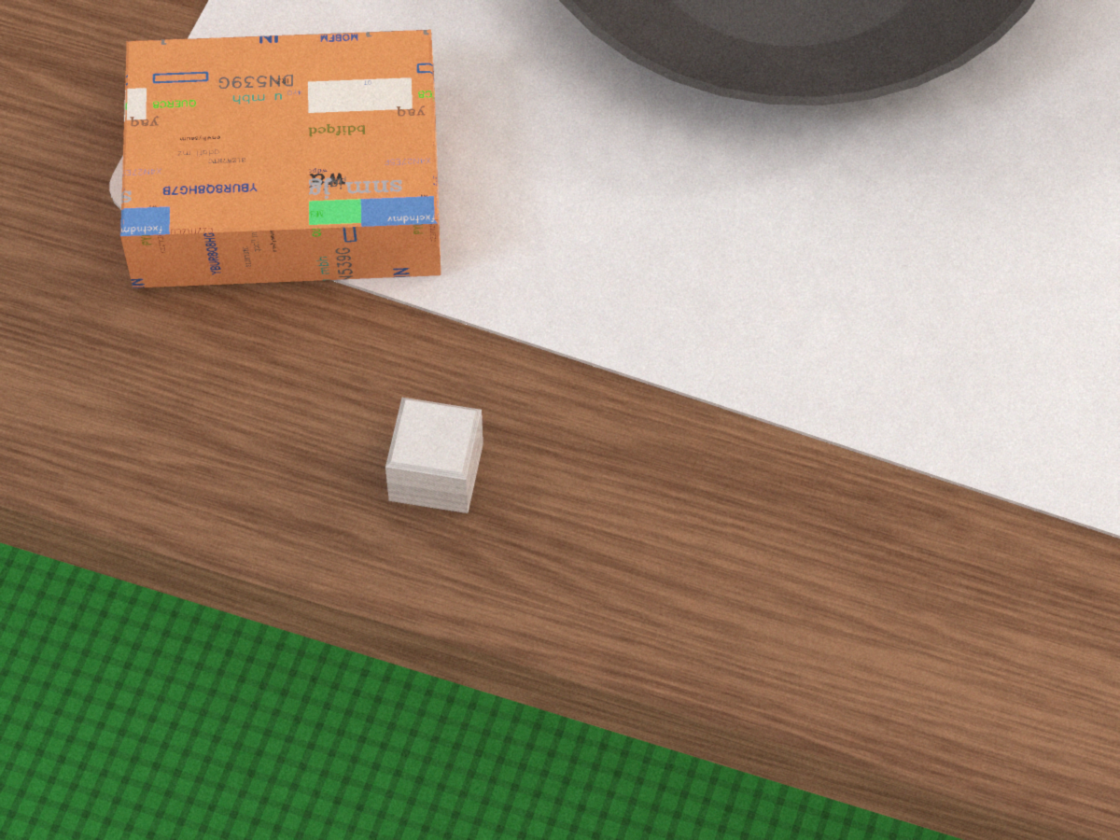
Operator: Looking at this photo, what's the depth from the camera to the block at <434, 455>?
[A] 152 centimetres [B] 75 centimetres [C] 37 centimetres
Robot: [B]
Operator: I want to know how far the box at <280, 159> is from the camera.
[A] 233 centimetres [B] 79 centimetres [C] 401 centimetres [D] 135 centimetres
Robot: [B]
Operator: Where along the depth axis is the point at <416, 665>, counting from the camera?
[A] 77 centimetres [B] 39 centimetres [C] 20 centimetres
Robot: [A]
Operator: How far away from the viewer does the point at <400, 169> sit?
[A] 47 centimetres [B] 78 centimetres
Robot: [B]
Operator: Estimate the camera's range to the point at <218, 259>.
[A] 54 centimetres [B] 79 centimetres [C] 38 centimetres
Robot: [B]
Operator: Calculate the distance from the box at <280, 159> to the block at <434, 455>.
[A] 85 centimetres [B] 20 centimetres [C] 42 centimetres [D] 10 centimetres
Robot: [D]
